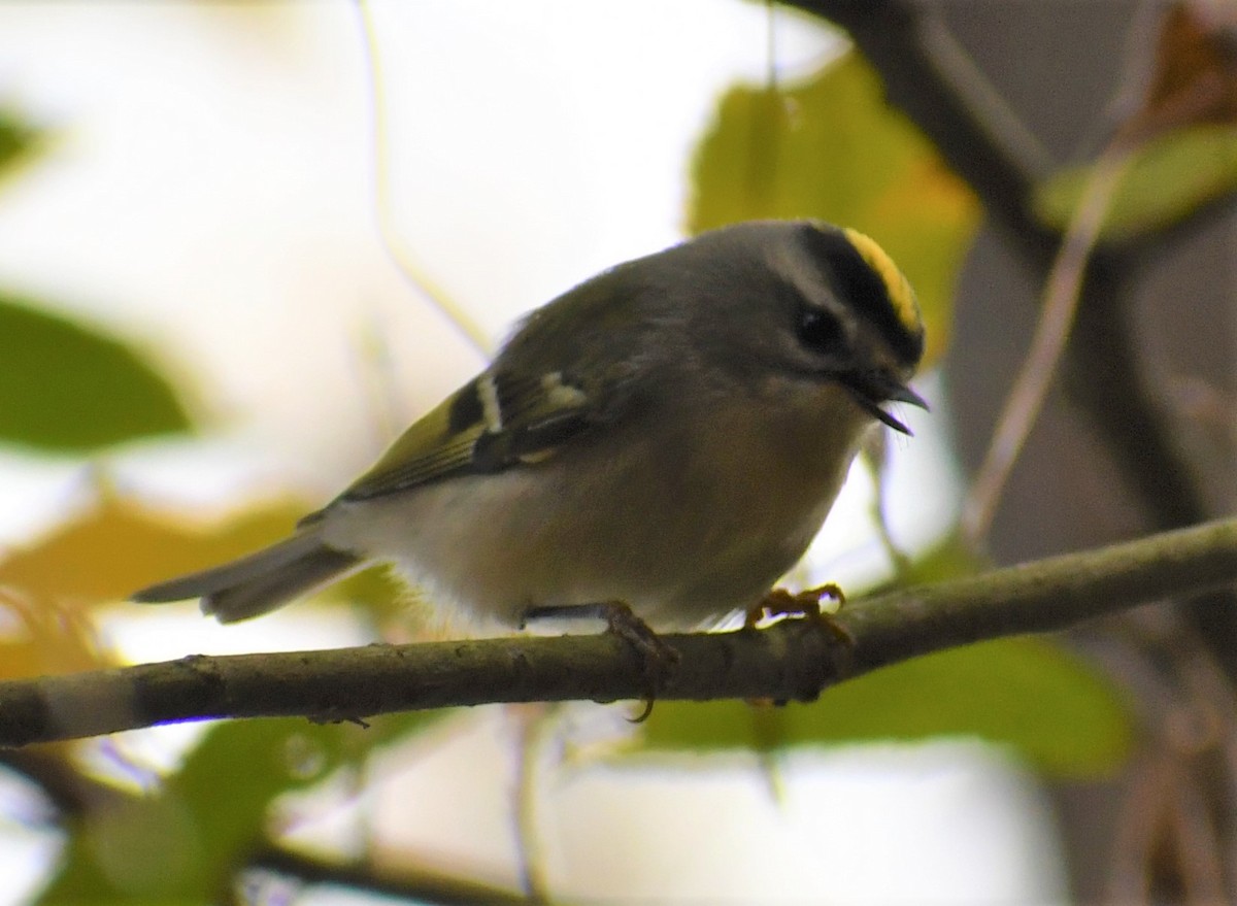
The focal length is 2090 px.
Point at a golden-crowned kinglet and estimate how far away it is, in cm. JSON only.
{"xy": [630, 443], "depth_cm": 23.9}
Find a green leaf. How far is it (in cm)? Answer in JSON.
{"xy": [936, 706], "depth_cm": 21.2}
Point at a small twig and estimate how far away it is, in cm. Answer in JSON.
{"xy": [1044, 345], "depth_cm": 23.1}
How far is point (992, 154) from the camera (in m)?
0.23
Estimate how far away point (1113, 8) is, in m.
0.32
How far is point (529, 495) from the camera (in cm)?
24.4
